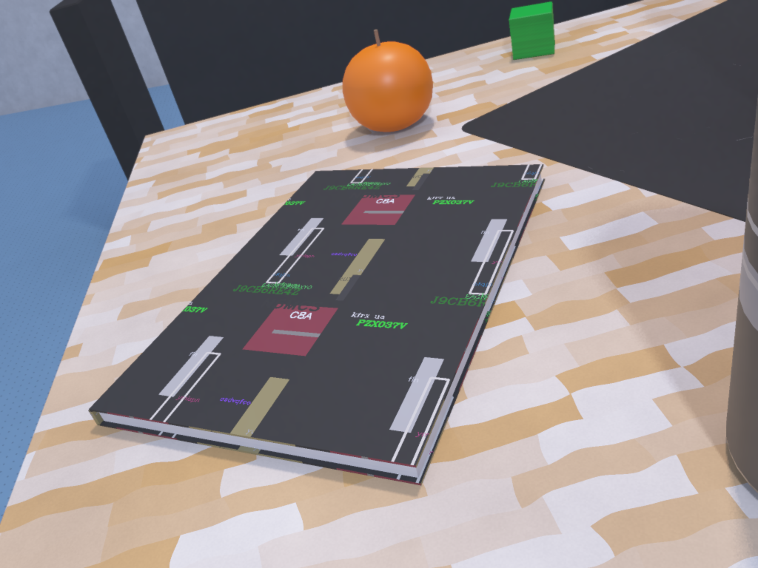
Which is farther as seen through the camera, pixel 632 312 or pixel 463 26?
pixel 463 26

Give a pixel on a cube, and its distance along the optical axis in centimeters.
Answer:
(532, 31), 52.4 centimeters

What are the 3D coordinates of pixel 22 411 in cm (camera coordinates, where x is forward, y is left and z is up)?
(154.9, 82.2, -29.4)

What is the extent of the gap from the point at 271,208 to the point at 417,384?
205mm

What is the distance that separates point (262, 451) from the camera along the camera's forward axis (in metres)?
0.239

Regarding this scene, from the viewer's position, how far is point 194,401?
0.257 m

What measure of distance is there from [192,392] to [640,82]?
353 millimetres

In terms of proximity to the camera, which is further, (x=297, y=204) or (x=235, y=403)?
(x=297, y=204)

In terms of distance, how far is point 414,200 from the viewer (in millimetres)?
355

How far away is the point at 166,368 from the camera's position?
0.278 meters

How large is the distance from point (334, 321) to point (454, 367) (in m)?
0.062

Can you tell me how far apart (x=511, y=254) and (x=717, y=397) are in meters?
0.116

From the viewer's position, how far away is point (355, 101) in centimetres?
44.3

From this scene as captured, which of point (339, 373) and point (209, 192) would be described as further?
point (209, 192)

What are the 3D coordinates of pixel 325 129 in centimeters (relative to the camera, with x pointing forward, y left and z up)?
(50.2, 4.0, 11.5)

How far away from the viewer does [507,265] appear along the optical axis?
302 millimetres

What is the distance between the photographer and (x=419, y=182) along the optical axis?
14.63 inches

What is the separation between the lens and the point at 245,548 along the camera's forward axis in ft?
0.682
